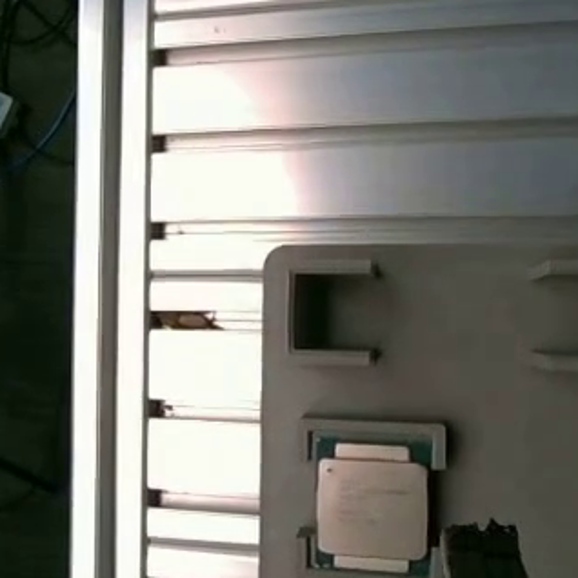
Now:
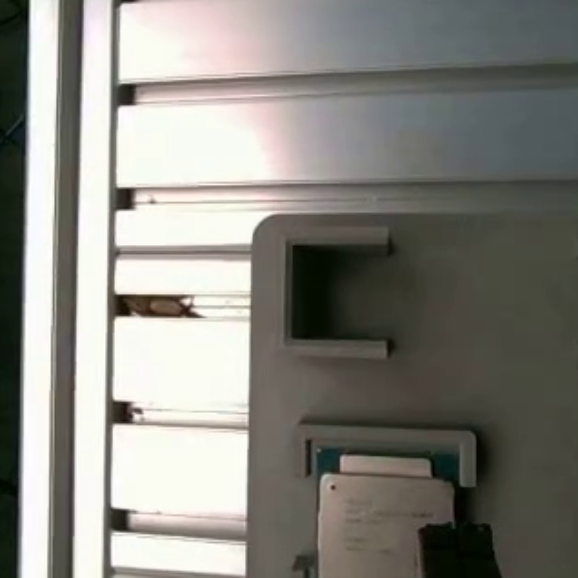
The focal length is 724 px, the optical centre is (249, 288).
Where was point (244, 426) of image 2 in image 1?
[257, 420]
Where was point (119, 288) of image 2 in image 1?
[153, 305]
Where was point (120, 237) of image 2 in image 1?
[154, 262]
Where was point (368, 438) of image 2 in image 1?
[358, 430]
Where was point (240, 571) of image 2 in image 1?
[255, 540]
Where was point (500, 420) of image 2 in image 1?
[468, 415]
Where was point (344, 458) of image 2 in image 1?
[338, 446]
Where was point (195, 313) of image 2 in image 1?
[217, 326]
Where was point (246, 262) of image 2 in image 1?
[259, 284]
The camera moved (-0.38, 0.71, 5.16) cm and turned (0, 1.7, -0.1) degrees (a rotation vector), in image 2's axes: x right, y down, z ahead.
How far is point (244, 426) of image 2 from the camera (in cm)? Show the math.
Match in image 1: (257, 420)
Lens distortion: small
Without the rotation = (257, 420) rotated by (0, -1.7, 0.1) degrees = (235, 420)
Disparity in x = 235 - 244 = -9 px, too small to triangulate
Depth ≈ 25.4 cm
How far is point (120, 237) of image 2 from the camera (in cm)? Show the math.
Match in image 1: (154, 262)
Lens distortion: small
Without the rotation = (154, 262) rotated by (0, -1.7, 0.1) degrees = (132, 262)
Disparity in y = 262 - 237 = 25 px
Pixels from centre = 262 - 288 = -26 px
Depth = (focal length × move down - pixels from centre × move ahead) / disparity = (724 × 0.71 - (-26) × 5.16) / 25 = (514.04 - (-134.16)) / 25 = 648.2 / 25 = 25.9 cm
